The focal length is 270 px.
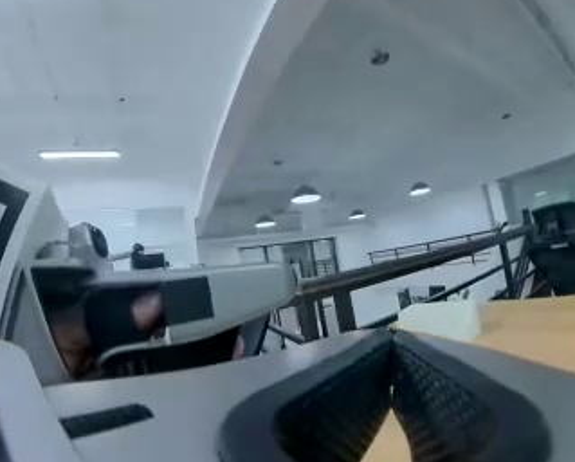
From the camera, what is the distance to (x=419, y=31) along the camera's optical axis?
7.721 feet

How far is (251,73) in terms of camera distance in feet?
5.190

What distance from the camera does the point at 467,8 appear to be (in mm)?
1900

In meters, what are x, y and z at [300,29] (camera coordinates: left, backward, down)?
(0.004, -1.217, -1.017)

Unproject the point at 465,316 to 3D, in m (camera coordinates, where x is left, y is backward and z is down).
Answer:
(-0.499, -0.667, 0.270)

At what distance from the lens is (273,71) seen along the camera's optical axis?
1560mm

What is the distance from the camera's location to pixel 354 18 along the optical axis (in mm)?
2314

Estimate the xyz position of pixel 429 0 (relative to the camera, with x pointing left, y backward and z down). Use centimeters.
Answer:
(-124.6, -192.7, -235.4)

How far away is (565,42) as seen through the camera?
183.5cm

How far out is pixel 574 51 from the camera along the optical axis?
1906 mm

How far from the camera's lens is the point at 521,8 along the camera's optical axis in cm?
162.0

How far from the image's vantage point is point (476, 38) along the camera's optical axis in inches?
89.28
